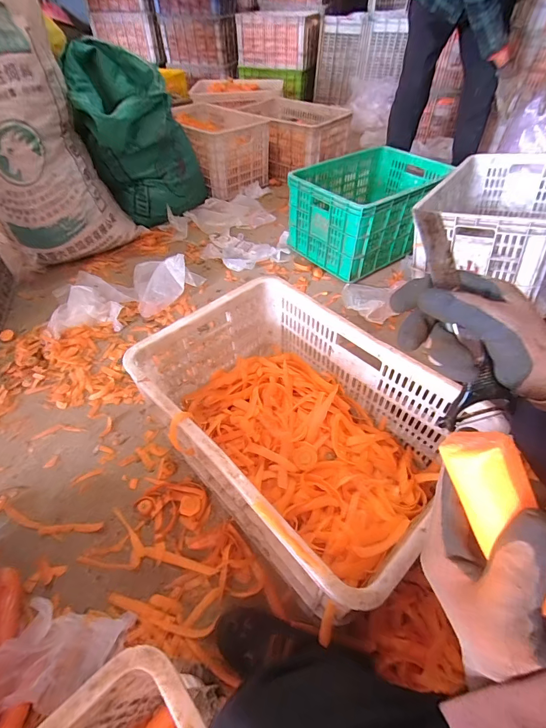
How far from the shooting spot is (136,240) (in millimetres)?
1361

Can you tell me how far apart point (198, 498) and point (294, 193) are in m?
0.984

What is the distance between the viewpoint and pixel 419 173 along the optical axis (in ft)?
4.226

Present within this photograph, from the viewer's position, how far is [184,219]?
144.9 cm

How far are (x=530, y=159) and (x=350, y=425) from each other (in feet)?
3.721

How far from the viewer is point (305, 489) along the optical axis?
617 mm

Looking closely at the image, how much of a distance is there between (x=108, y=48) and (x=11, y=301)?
92.7 centimetres

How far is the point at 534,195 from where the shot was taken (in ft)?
3.841

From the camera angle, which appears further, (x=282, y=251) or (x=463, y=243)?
(x=282, y=251)

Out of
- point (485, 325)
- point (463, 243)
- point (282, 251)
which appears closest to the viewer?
point (485, 325)

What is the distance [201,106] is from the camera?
183.4 cm

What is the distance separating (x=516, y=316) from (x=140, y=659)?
17.69 inches

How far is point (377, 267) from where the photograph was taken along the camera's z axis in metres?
1.208

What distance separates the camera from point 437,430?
24.11 inches

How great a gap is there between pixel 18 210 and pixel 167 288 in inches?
20.30

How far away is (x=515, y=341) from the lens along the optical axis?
0.263m

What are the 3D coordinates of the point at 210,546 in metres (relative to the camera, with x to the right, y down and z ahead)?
(-0.112, 0.327, 0.625)

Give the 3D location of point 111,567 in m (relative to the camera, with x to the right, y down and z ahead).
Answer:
(-0.290, 0.366, 0.627)

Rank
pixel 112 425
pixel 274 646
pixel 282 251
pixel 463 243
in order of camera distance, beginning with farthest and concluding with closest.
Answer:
pixel 282 251 → pixel 463 243 → pixel 112 425 → pixel 274 646

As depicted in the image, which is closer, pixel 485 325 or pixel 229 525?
pixel 485 325

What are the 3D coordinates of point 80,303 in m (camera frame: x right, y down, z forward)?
(-0.562, -0.176, 1.019)

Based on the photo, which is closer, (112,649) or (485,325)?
(485,325)

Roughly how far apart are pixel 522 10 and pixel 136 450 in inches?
82.19
